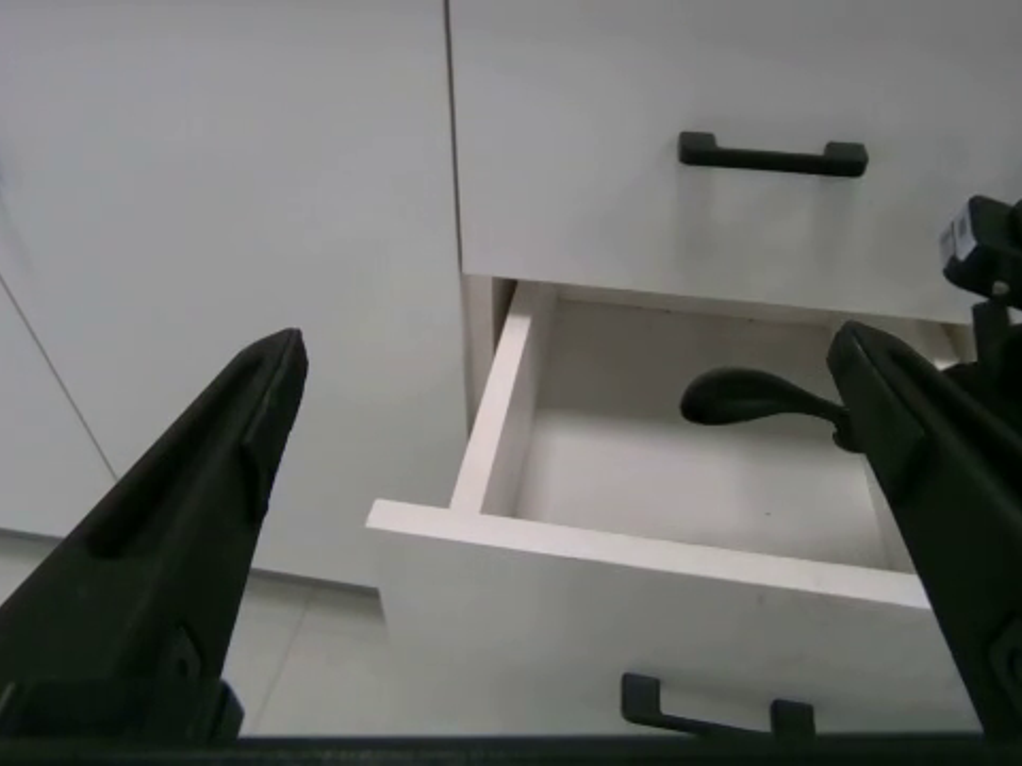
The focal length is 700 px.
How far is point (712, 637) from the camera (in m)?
0.347
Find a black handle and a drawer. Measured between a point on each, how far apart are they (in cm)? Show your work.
Black handle: at (839, 162), depth ~ 38.0 cm
Drawer: at (669, 550), depth ~ 32.3 cm
Difference across the image ~ 22.3 cm
Depth difference = 38.0 - 32.3 = 5.7 cm
Total distance = sqrt(difference across the image**2 + depth difference**2) = sqrt(22.3**2 + 5.7**2) = 23.0 cm
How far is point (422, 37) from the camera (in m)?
0.385
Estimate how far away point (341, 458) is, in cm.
62.3
